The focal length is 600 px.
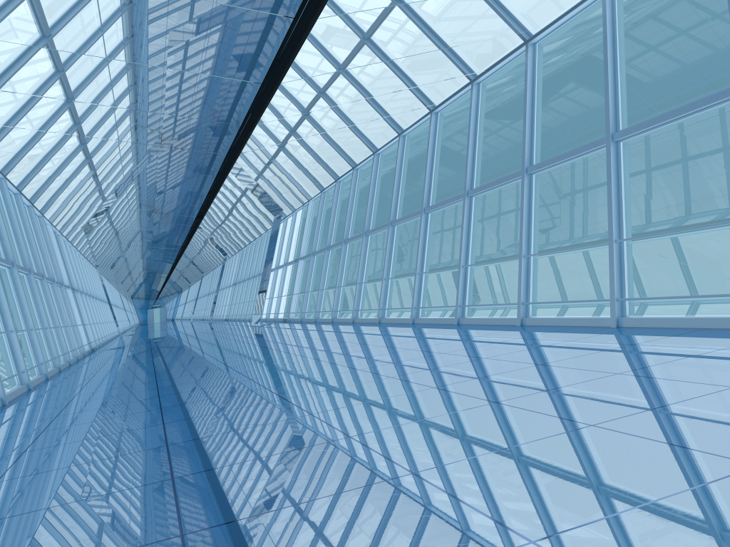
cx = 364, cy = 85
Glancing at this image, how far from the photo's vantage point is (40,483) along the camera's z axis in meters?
3.57

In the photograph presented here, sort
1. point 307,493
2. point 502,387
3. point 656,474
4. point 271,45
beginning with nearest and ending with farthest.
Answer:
point 656,474 → point 307,493 → point 502,387 → point 271,45

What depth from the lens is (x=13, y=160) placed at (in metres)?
12.8

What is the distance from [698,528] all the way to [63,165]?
13.4 metres

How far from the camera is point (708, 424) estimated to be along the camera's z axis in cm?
283

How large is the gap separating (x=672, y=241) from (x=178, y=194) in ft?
141

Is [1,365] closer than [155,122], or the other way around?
[155,122]

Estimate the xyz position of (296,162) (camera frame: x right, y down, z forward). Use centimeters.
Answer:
(-167, 188, 1468)

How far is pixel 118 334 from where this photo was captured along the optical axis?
21353 mm

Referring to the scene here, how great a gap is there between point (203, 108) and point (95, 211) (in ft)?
38.3

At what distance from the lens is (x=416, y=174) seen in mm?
37271

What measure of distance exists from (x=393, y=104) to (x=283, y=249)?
14.3 m

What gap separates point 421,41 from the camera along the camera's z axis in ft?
27.6

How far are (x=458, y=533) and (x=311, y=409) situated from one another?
9.42 ft

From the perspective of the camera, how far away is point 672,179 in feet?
160

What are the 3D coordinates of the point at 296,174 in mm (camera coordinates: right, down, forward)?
(-1866, 2430, 16547)

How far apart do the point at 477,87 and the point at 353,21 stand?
609 centimetres

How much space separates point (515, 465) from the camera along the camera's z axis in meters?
2.65

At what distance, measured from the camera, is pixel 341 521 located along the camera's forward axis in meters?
2.30

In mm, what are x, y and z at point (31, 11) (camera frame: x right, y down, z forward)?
(-3540, -791, 6398)

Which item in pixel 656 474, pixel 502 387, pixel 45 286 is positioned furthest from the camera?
pixel 45 286

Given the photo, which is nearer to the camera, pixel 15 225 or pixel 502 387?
pixel 502 387

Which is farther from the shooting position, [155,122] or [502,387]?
[155,122]
